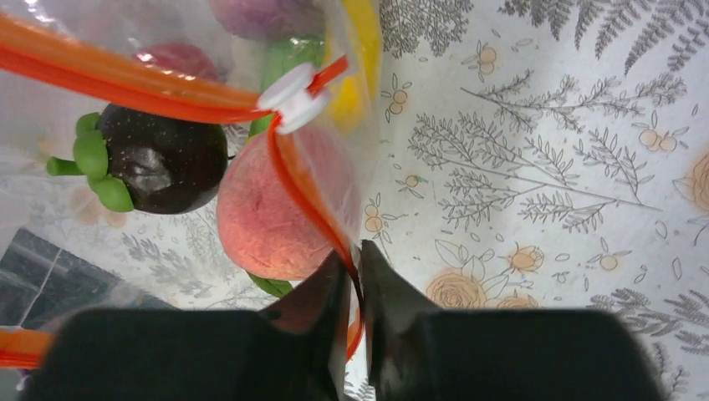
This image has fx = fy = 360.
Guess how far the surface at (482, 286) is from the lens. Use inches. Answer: 9.7 inches
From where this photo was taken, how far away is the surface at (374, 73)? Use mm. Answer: 239 millimetres
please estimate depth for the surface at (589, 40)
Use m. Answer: 0.212 metres
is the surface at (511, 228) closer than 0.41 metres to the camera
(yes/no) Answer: yes
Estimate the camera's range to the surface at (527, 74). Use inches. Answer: 8.8 inches
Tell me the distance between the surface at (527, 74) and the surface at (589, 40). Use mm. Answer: 37 millimetres
